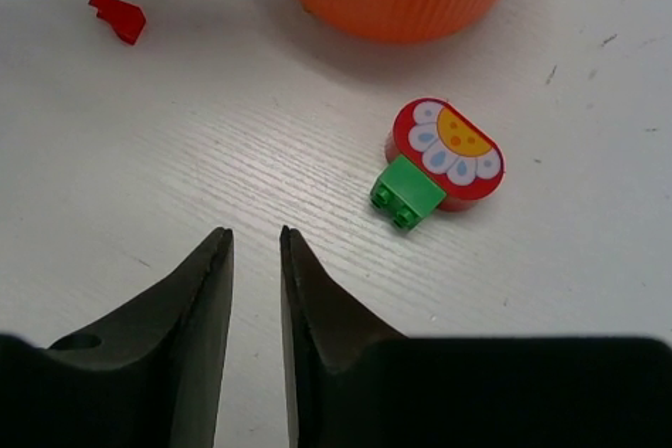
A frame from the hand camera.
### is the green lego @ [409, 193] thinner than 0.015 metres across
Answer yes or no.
No

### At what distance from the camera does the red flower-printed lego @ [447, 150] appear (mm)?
About 289 millimetres.

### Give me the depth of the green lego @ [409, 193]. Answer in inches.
The depth is 11.2 inches.

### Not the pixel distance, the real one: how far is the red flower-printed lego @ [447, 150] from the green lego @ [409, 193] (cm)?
The distance is about 3.1 centimetres.

